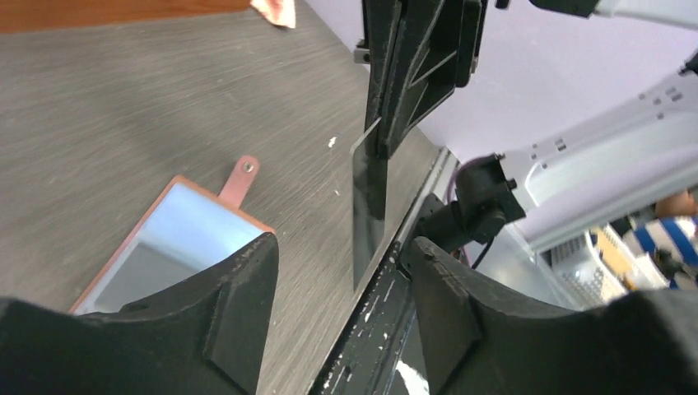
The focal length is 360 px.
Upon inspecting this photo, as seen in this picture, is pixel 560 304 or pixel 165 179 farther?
pixel 560 304

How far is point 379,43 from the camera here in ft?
0.572

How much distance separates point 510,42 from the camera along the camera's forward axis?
0.621 m

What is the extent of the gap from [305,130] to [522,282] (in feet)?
1.608

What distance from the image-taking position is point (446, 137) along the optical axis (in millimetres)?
756

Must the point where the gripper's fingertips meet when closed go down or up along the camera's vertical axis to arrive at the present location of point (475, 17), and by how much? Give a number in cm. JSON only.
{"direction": "up", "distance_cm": 11.7}

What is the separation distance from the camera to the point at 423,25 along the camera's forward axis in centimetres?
16.8

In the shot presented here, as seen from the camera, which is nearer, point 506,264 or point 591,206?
point 506,264

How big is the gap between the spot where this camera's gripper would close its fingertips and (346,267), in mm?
252

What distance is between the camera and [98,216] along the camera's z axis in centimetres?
25.8

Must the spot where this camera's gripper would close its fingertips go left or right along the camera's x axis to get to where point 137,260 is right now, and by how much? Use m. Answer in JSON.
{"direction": "left", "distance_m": 0.146}

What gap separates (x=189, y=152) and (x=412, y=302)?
0.301 m

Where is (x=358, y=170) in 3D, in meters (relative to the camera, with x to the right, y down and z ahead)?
(0.004, -0.013, 0.162)

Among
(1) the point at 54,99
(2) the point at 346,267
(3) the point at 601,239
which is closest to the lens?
(1) the point at 54,99

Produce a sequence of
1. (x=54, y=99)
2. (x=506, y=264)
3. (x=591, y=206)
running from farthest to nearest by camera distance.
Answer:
(x=591, y=206)
(x=506, y=264)
(x=54, y=99)

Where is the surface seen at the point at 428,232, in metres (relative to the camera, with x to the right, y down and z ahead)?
(0.111, 0.045, 0.496)

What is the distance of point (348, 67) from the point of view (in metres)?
0.671

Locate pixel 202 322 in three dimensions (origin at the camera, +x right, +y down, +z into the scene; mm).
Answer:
(-30, 25, 72)

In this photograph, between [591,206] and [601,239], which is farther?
[601,239]

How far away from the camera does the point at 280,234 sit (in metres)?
0.358

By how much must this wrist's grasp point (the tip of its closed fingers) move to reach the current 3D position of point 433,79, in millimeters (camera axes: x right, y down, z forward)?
(53, -90, 62)

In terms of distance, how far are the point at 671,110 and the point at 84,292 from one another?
0.519m

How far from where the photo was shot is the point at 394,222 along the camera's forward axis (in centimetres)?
50.2

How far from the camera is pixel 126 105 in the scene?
1.053 feet

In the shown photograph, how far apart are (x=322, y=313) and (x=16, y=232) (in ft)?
0.776

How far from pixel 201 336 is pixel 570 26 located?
0.714 meters

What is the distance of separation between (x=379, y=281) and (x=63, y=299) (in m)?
0.292
